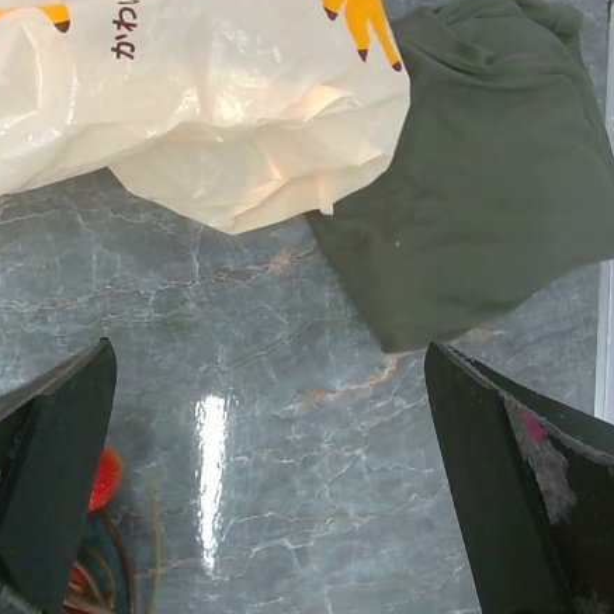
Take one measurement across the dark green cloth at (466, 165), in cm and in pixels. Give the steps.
Real size ≈ 22.9 cm
Edge pixels: (398, 19), (527, 297)
Size in pixels = √((527 − 398)² + (297 − 19)²) = 306 px
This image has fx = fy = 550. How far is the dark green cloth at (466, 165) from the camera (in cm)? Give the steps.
Depth = focal length × real size ÷ size in pixels = 550 × 22.9 ÷ 306 = 41.2 cm
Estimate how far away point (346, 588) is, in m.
0.388
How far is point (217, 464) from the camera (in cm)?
37.9
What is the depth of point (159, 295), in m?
0.382
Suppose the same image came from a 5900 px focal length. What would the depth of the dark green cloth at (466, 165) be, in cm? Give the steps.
Depth = focal length × real size ÷ size in pixels = 5900 × 22.9 ÷ 306 = 441.5 cm
